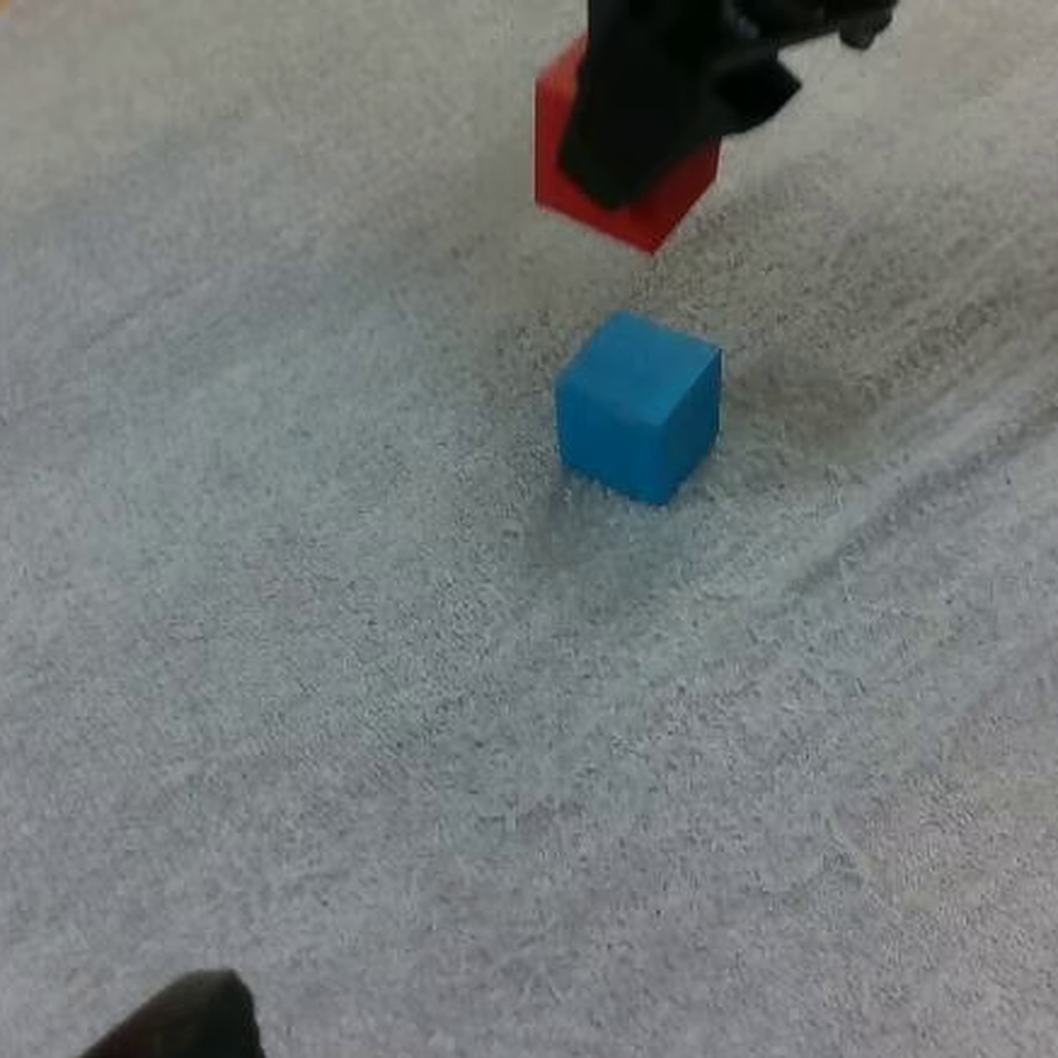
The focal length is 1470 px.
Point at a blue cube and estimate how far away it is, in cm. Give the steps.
Position in the image: (637, 400)
Opposite edges: (605, 483), (671, 329)
Size in pixels = √((671 − 605)² + (483 − 329)²) = 168 px
Physical size ≈ 5.4 cm
Distance from the camera = focal length × physical size ÷ size in pixels = 1470 × 5.4 ÷ 168 = 47.3 cm
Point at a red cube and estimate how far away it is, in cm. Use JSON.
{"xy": [642, 223], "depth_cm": 40.2}
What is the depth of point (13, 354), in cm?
51.7
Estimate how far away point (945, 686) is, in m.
0.442
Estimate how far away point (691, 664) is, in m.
0.445
